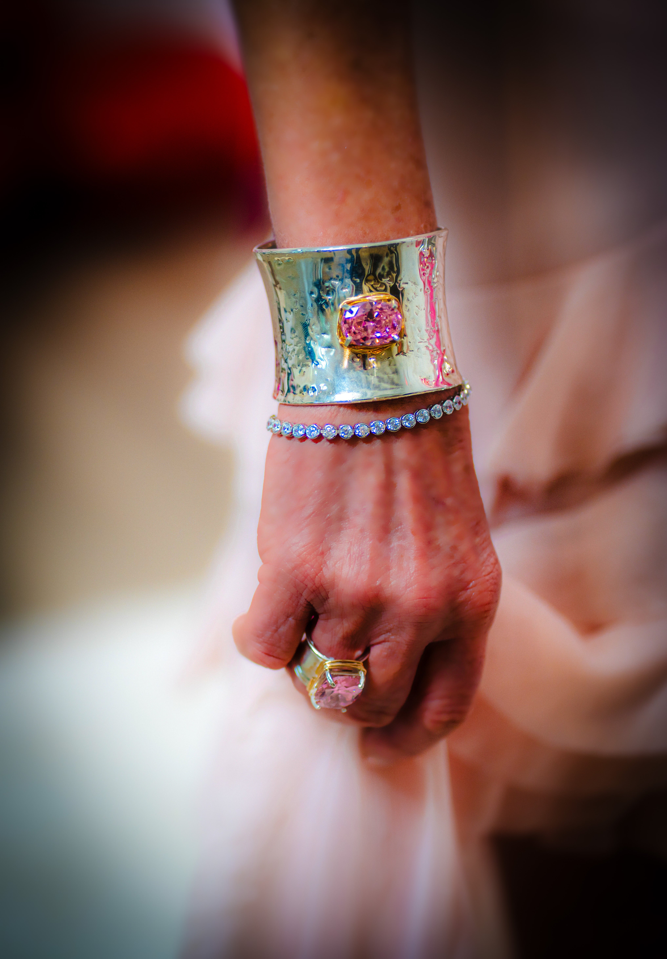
* **depth of the pink oval gemstone at [371, 323]:** 25.7 cm
* **camera range to the silver bracelet chain:** 26.3 cm
* **depth reading for the ring at [329, 678]:** 28.5 cm
* **further back: the surface at [504, 737] or the pink topaz cuff at [360, 320]:** The surface at [504, 737]
* **the surface at [598, 549] z-depth:** 36.2 cm
* **the surface at [81, 79] depth estimate:** 33.7 cm
* **distance the silver bracelet chain at [369, 427] to the ring at [329, 678]:** 9.1 cm
